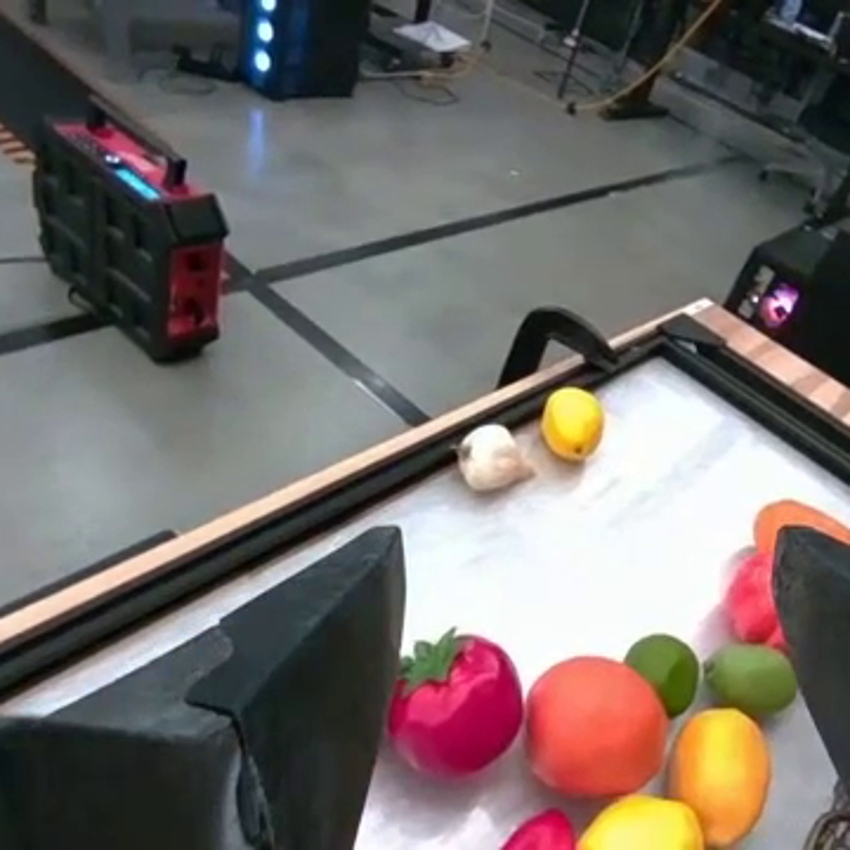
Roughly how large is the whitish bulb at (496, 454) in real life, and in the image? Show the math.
Real size ~ 4.6 cm
Edges: (461, 473), (516, 445)
Size in pixels = sqrt((516 - 461)**2 + (473 - 445)**2) = 62 px
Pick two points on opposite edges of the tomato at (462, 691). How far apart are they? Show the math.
Real size ~ 7.0 cm
Edges: (437, 776), (478, 638)
Size in pixels = sqrt((478 - 437)**2 + (776 - 638)**2) = 144 px
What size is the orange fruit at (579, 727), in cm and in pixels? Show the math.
Real size ~ 7.6 cm
Edges: (527, 727), (667, 727)
Size in pixels = 667 - 527 = 140 px
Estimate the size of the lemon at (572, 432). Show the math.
Real size ~ 5.9 cm
Edges: (572, 388), (572, 459)
Size in pixels = 459 - 388 = 71 px
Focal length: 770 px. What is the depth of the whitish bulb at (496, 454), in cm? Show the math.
Distance = focal length * real size / size in pixels = 770 * 4.6 / 62 = 57.1 cm
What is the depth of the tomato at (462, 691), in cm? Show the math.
Distance = focal length * real size / size in pixels = 770 * 7.0 / 144 = 37.4 cm
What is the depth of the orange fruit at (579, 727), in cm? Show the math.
Distance = focal length * real size / size in pixels = 770 * 7.6 / 140 = 41.8 cm
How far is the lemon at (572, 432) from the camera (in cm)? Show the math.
Distance = focal length * real size / size in pixels = 770 * 5.9 / 71 = 64.0 cm
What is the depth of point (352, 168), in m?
3.189
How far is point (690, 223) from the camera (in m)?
3.914
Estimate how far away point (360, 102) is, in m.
3.801
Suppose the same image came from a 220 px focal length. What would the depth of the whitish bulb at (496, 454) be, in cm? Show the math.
Distance = focal length * real size / size in pixels = 220 * 4.6 / 62 = 16.3 cm
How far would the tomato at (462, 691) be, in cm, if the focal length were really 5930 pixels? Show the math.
Distance = focal length * real size / size in pixels = 5930 * 7.0 / 144 = 288.3 cm
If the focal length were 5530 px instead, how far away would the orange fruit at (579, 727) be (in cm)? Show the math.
Distance = focal length * real size / size in pixels = 5530 * 7.6 / 140 = 300.2 cm
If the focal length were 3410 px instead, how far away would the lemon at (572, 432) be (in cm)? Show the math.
Distance = focal length * real size / size in pixels = 3410 * 5.9 / 71 = 283.4 cm
